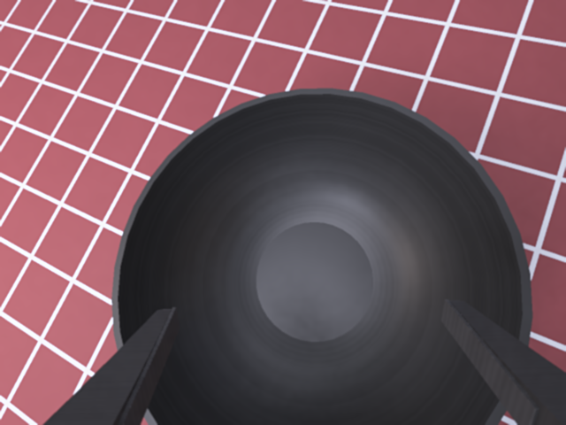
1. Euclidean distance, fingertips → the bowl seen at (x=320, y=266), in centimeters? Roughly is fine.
Around 9 centimeters.
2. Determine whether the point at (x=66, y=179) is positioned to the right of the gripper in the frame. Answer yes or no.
No.
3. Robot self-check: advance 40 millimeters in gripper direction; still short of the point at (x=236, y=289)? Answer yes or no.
Yes.
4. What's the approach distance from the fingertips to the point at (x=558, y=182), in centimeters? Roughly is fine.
Around 8 centimeters.
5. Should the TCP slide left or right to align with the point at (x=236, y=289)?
Left.
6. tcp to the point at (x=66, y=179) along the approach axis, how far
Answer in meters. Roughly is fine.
Around 0.16 meters.
